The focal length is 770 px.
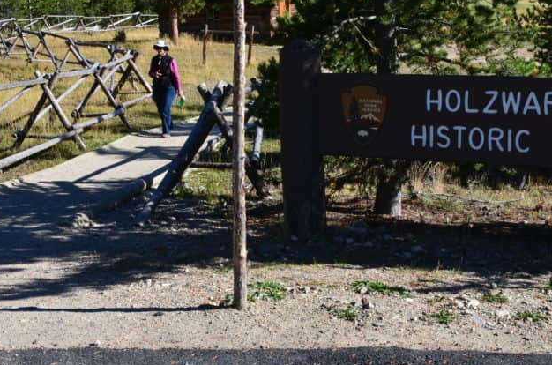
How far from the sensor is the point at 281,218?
9.78 metres

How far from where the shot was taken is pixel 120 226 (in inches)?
373

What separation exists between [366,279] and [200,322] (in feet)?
5.72

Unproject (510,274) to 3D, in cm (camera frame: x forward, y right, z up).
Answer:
(713, 218, -86)

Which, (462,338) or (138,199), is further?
(138,199)

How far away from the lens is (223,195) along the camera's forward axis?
36.1 feet

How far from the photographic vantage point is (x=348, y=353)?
17.4 ft

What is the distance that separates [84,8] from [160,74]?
53.9 metres

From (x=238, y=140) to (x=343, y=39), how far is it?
368 centimetres

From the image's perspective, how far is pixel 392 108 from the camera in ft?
25.9

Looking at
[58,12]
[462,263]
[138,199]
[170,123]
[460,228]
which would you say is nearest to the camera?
[462,263]

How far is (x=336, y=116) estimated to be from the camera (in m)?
8.16

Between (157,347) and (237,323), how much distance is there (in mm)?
692

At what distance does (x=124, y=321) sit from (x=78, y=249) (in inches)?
104

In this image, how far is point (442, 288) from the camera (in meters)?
6.69

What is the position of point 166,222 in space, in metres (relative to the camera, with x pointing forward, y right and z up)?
(9.61, -1.35, -0.49)

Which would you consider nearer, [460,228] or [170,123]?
[460,228]

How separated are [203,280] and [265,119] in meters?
2.92

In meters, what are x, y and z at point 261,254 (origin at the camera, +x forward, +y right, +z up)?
(8.05, -0.15, -0.74)

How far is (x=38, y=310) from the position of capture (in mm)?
6478

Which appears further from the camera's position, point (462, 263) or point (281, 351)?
point (462, 263)

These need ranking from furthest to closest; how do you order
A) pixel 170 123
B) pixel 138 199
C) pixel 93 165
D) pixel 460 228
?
pixel 170 123
pixel 93 165
pixel 138 199
pixel 460 228

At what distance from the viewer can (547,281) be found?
272 inches
